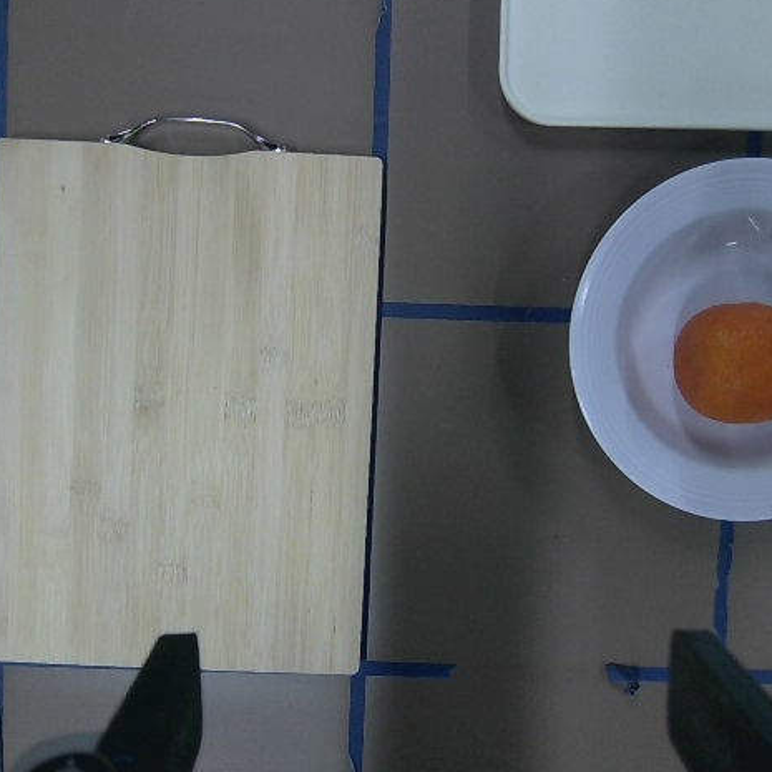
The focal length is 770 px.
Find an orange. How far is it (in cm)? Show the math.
Location: (741, 356)
Edges: (744, 302), (744, 422)
Apparent size = 422 - 302 = 120 px
Physical size ~ 7.0 cm
Depth = focal length * physical size / apparent size = 770 * 7.0 / 120 = 44.9 cm
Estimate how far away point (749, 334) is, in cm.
43.7
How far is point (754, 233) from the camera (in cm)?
48.2
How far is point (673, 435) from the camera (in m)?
0.491
